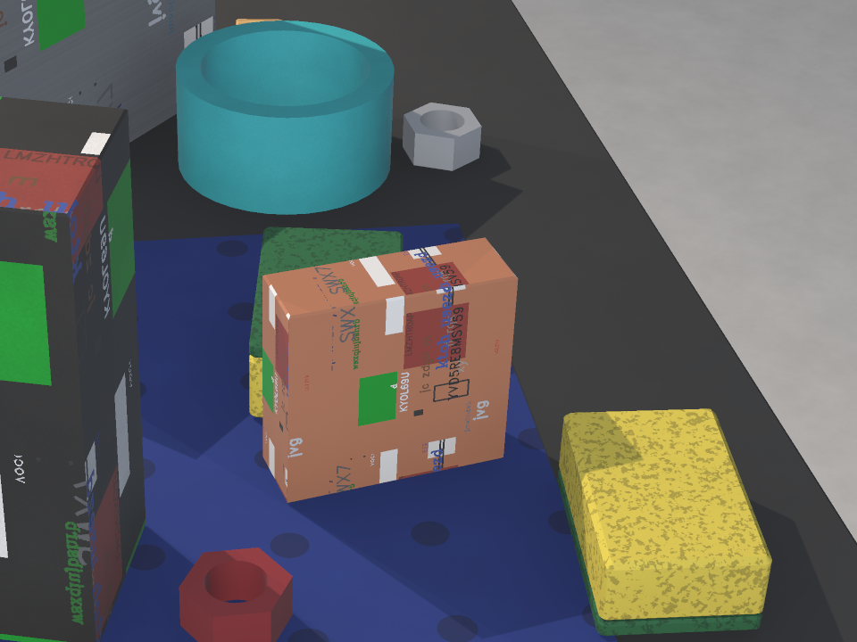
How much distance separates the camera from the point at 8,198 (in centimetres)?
55.7

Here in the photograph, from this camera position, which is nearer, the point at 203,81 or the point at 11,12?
the point at 11,12

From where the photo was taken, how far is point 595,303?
82.9 centimetres

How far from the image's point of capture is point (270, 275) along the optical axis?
68.5 cm

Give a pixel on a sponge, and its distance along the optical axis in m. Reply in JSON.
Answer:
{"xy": [661, 522], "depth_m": 0.660}

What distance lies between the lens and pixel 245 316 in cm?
80.8

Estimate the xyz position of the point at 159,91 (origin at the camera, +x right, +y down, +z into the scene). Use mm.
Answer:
(-126, -108, 931)

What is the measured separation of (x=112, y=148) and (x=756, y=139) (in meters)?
2.076

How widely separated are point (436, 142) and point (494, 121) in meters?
0.058

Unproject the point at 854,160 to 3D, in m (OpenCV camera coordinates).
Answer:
(0.547, -0.206, 2.556)

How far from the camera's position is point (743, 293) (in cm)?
227.7

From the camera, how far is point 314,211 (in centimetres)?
88.1

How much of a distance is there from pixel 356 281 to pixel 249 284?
0.151 m

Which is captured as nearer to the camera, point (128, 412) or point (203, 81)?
point (128, 412)

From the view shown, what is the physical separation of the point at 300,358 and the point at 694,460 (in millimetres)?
141

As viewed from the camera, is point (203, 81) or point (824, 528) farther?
point (203, 81)

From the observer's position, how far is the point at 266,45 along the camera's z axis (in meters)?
0.927

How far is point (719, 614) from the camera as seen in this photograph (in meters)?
0.657
